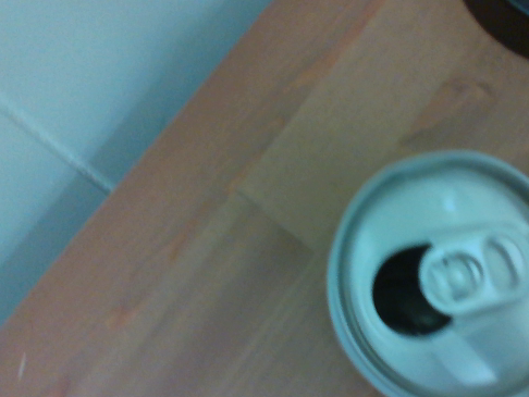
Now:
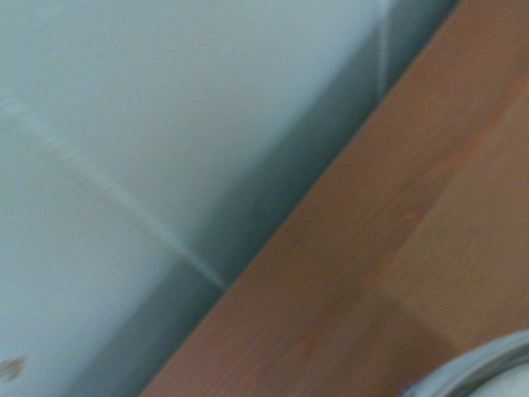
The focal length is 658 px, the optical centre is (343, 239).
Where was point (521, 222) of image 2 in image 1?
[371, 128]
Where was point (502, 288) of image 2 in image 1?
[351, 190]
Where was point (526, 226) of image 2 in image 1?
[374, 132]
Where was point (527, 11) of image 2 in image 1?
out of view
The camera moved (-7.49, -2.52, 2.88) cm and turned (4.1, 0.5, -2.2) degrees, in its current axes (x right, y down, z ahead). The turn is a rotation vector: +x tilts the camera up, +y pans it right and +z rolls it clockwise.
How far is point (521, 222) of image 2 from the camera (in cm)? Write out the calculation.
Match in image 1: (371, 128)
Lens distortion: small
Corrected for the turn = (371, 128) rotated by (-4.1, -0.5, 2.2) degrees = (368, 177)
Parallax in x = 368 - 521 = -153 px
Pixels from centre = 368 - 343 = 25 px
Depth = (focal length × move right - pixels from centre × move ahead) / parallax = (658 × (-7.49) - 25 × 2.88) / (-153) = (-4928.42 - 72) / (-153) = -5000.42 / (-153) = 32.7 cm
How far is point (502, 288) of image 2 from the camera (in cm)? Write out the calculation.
Match in image 1: (351, 190)
Lens distortion: small
Corrected for the turn = (351, 190) rotated by (-4.1, -0.5, 2.2) degrees = (346, 237)
Parallax in x = 346 - 502 = -156 px
Pixels from centre = 346 - 343 = 3 px
Depth = (focal length × move right - pixels from centre × move ahead) / parallax = (658 × (-7.49) - 3 × 2.88) / (-156) = (-4928.42 - 8.64) / (-156) = -4937.06 / (-156) = 31.6 cm
